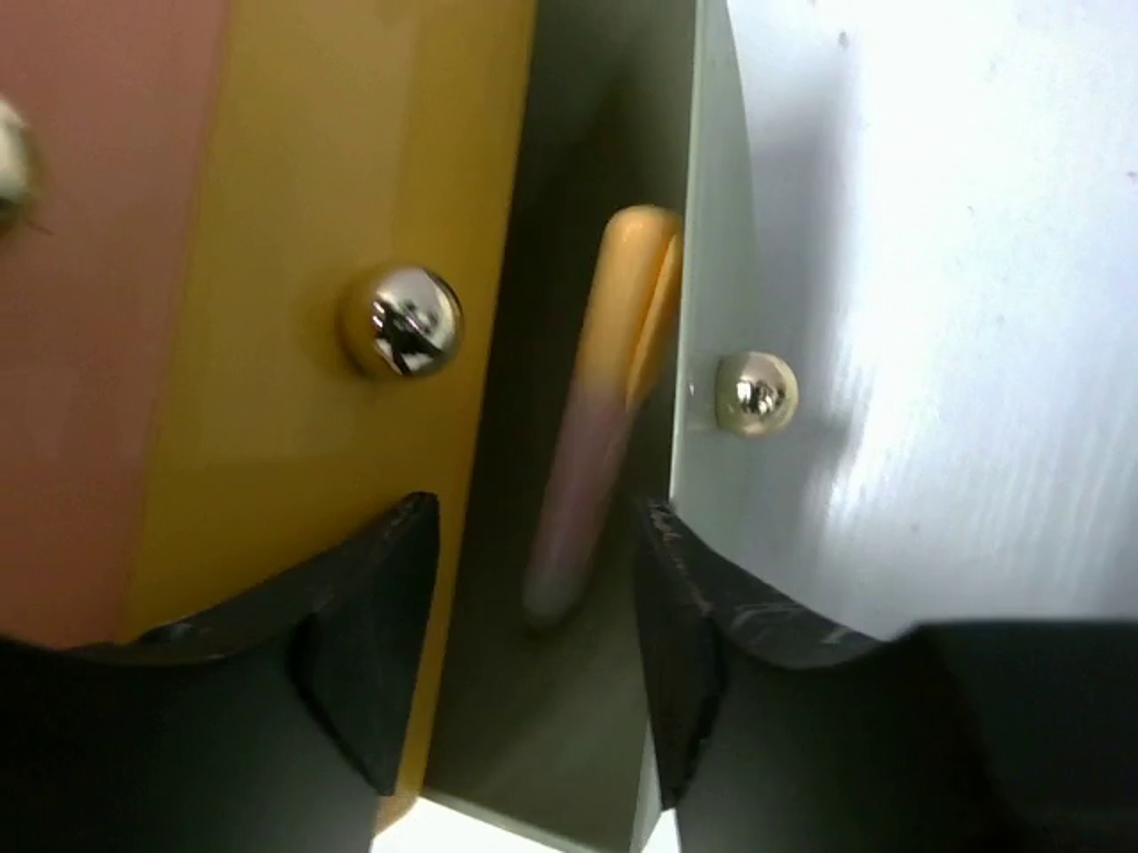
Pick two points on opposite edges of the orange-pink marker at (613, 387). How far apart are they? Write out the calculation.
Real size ≈ 9.4 cm
Endpoints: (561, 617), (655, 207)
Apparent size = √((655 − 561)² + (617 − 207)²) = 421 px
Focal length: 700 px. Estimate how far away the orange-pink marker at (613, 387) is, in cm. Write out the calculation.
Distance from the camera = focal length × real size ÷ apparent size = 700 × 9.4 ÷ 421 = 15.6 cm
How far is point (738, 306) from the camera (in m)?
0.199
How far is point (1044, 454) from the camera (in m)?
0.195
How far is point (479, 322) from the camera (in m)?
0.157
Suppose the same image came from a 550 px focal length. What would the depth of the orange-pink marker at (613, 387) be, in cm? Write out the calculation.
Distance from the camera = focal length × real size ÷ apparent size = 550 × 9.4 ÷ 421 = 12.3 cm
